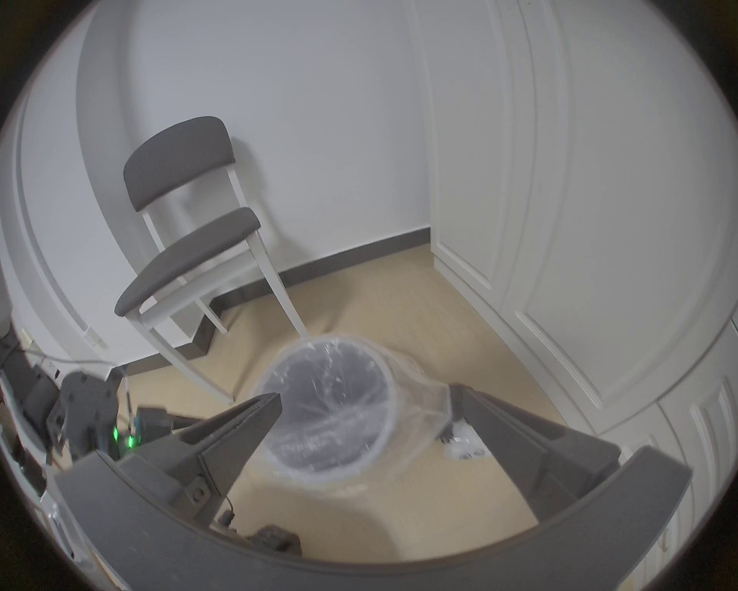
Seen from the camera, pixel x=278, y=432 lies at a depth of 27.7 centimeters.
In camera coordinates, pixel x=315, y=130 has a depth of 58.5 centimeters.
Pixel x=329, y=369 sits 36.0 centimeters from the camera.
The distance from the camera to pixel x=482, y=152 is 35.4 centimeters.
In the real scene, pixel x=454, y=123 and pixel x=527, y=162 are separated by 24.1 centimeters, point to point.
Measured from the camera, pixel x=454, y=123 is 38.3 centimeters away.
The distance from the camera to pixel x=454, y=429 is 32.9 centimeters.
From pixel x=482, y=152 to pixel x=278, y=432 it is 69.7 centimeters.
